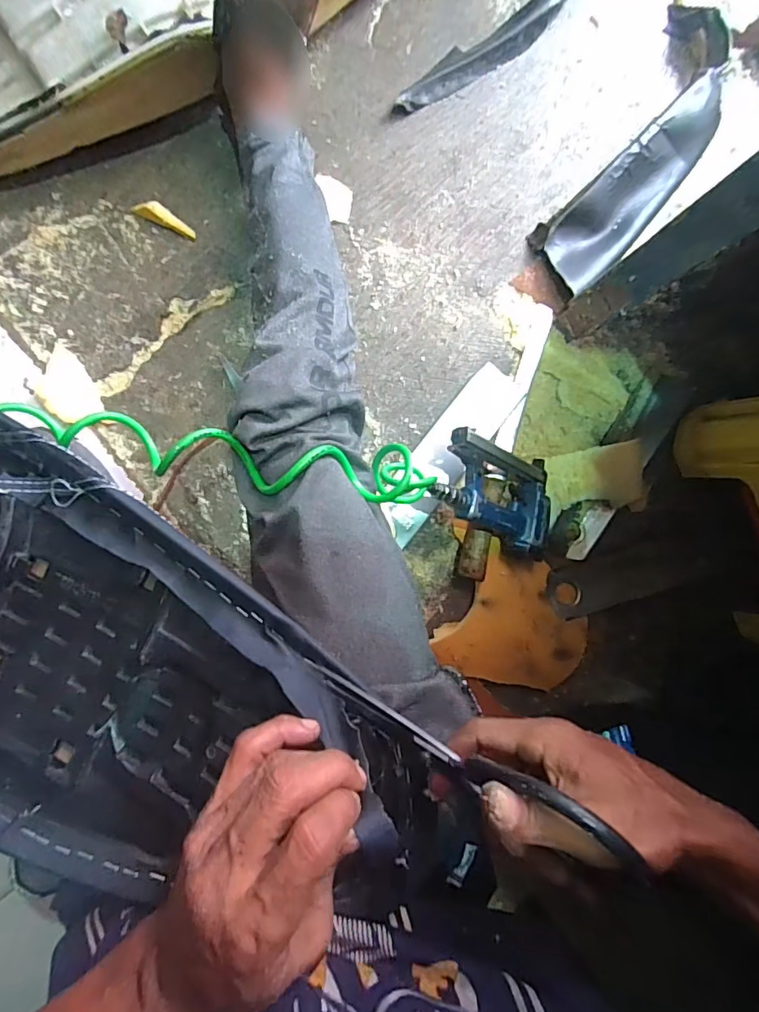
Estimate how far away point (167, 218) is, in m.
0.64
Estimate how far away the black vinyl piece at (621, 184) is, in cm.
70.7
